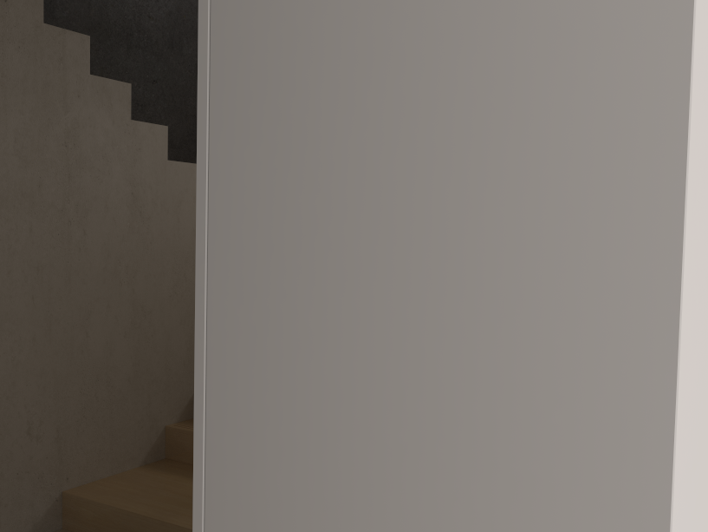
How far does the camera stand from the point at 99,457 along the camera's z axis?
3.86 metres

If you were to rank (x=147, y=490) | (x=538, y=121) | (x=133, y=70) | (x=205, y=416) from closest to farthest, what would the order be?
1. (x=538, y=121)
2. (x=205, y=416)
3. (x=147, y=490)
4. (x=133, y=70)

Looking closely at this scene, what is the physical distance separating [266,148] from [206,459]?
410 millimetres

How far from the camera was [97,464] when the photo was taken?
12.7 ft

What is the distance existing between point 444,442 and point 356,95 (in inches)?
15.6

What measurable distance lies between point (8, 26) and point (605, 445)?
11.1ft

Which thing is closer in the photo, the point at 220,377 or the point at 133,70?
the point at 220,377

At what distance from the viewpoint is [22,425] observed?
3.50 m

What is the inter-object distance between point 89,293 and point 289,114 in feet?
10.2

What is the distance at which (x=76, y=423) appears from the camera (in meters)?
3.75

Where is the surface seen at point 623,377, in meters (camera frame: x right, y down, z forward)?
(0.26, 0.11, 0.72)

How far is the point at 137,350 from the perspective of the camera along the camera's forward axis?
404 cm

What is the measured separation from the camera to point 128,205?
3.96 m

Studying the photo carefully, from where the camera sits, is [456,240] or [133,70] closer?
[456,240]

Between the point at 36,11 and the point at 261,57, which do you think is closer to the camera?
the point at 261,57

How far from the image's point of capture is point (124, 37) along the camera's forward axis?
4.90m

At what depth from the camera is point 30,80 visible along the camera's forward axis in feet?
11.4

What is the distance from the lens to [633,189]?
71 centimetres

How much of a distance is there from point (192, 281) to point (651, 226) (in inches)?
152

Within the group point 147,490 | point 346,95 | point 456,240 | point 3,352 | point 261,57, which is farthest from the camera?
point 147,490

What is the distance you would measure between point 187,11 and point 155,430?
9.42ft

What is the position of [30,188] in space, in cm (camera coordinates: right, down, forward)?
(-144, -34, 349)

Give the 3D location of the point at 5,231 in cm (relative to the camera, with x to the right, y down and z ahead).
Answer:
(-151, -15, 340)
